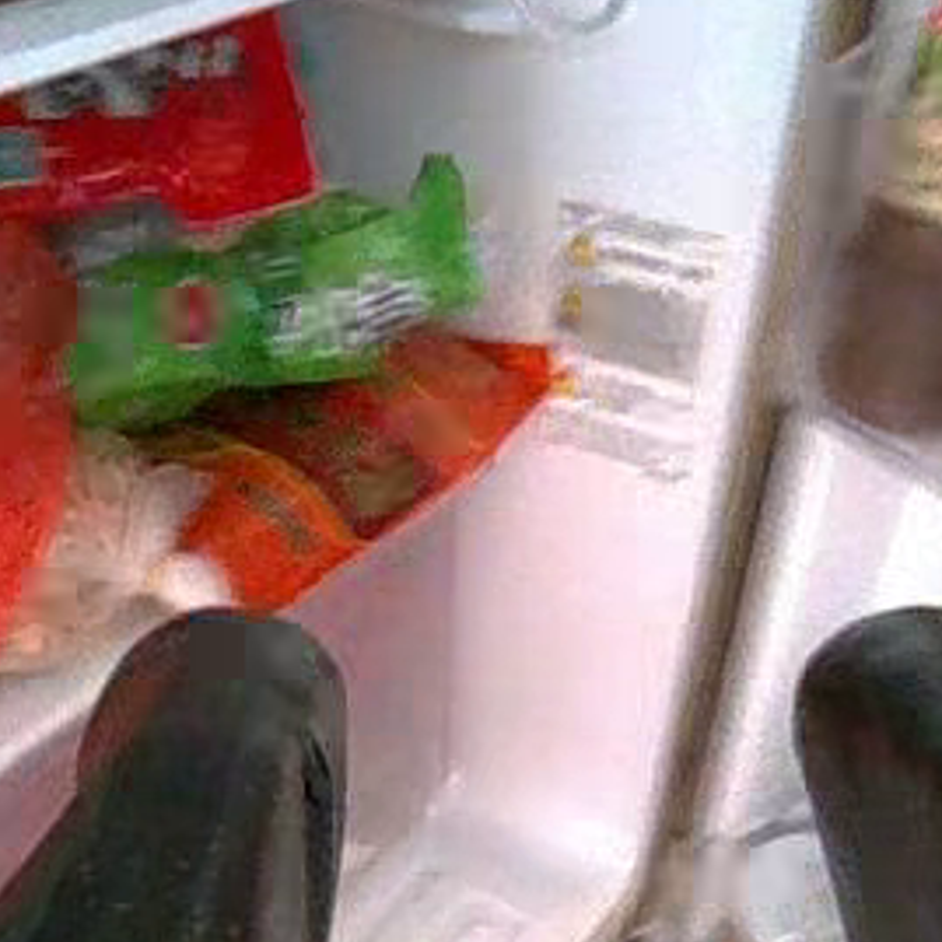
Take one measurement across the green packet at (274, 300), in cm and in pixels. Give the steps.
Real size ≈ 15.2 cm
Edges: (68, 360), (469, 245)
Size in the image = √((469 - 68)² + (360 - 245)²) = 417 px
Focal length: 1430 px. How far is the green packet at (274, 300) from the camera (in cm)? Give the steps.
Distance from the camera = focal length × real size / size in the image = 1430 × 15.2 / 417 = 52.1 cm
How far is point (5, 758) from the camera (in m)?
0.46
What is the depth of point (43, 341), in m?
0.46
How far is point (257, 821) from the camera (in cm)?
7.2
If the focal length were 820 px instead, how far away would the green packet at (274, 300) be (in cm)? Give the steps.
Distance from the camera = focal length × real size / size in the image = 820 × 15.2 / 417 = 29.9 cm
